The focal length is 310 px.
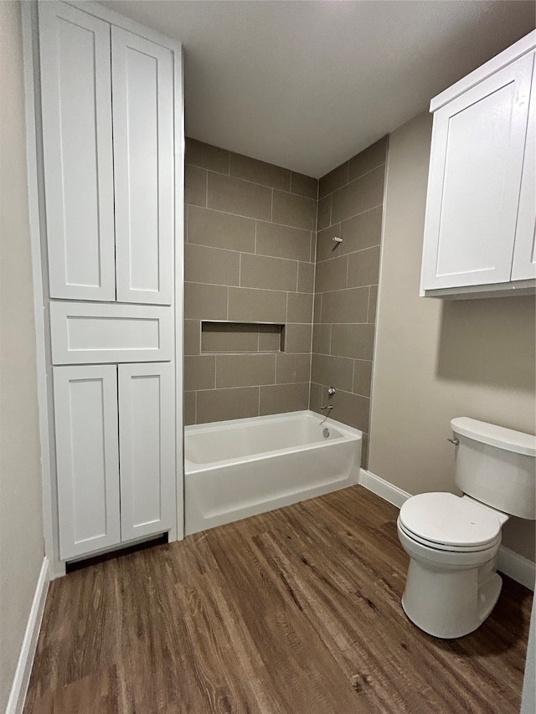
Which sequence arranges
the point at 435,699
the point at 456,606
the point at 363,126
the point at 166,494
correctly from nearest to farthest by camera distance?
the point at 435,699, the point at 456,606, the point at 166,494, the point at 363,126

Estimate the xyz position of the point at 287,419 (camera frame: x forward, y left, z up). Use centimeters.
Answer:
(289, -18, -58)

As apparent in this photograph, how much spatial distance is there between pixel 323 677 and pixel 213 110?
2896 mm

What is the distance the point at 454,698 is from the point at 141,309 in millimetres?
1922

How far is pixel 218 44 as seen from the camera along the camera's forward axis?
1.53 meters

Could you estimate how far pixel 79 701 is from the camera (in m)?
1.00

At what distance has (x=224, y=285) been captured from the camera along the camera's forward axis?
100 inches

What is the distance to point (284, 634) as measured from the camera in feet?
4.07

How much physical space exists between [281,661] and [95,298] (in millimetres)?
1647

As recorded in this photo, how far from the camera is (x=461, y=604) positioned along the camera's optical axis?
1251 mm

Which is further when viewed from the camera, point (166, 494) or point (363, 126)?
point (363, 126)

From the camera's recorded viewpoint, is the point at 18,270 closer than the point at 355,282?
Yes

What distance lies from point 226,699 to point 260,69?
272 centimetres

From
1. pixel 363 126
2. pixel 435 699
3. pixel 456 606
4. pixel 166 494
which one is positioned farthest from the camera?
pixel 363 126

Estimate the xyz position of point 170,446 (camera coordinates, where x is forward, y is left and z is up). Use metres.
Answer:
(1.70, 0.53, -0.48)

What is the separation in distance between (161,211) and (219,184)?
1089mm

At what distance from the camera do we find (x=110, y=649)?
46.1 inches

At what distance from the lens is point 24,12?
1.22 meters

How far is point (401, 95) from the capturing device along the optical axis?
1828 mm

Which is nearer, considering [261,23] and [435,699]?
[435,699]

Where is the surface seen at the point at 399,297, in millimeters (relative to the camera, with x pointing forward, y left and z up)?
(2168, -905, 411)

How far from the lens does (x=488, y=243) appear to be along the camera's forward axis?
139 centimetres

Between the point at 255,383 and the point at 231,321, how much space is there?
59 cm
